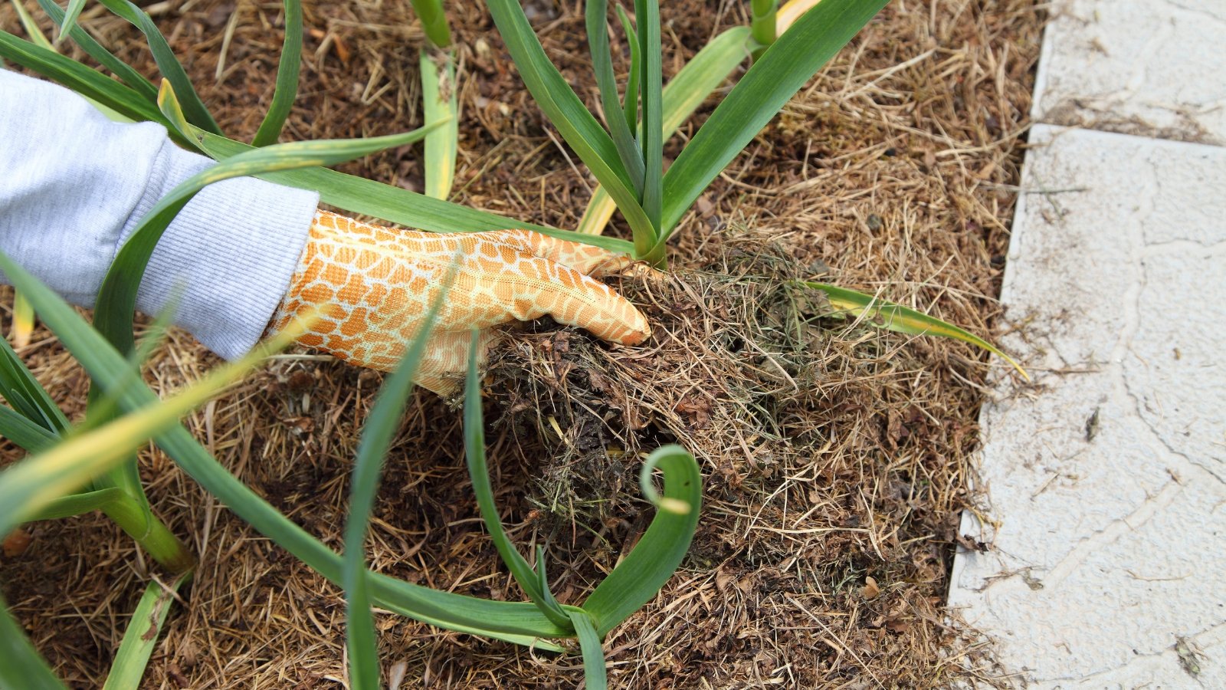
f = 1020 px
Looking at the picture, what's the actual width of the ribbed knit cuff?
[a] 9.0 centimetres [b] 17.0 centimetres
[a]
